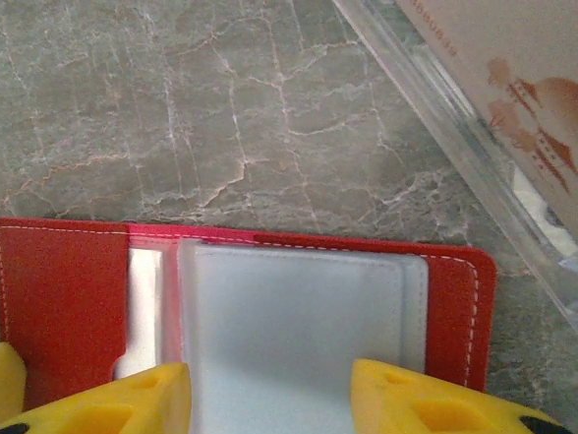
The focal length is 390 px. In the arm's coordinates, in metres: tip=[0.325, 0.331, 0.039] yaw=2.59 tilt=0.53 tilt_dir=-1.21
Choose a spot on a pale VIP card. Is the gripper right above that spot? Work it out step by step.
Pale VIP card: pixel (509, 51)
Where the gripper would land: (286, 358)
Offset right in the picture ~ 0.044 m
Offset up in the picture ~ 0.069 m
Picture right, in the arm's axes = (cos(yaw), sin(yaw)) = (cos(2.59), sin(2.59)) = (-0.852, 0.524)
Picture up, in the arm's axes = (-sin(yaw), cos(yaw)) = (-0.524, -0.852)
Move = offset right * picture right + offset up * picture up = 0.044 * (-0.852, 0.524) + 0.069 * (-0.524, -0.852) = (-0.074, -0.036) m
Goal = tip + move = (0.325, 0.331) + (-0.074, -0.036) = (0.251, 0.295) m
Distance to move = sqrt((-0.074)**2 + (-0.036)**2) = 0.082 m
Lined up (within 0.02 m)? 0.082 >= 0.02, so no
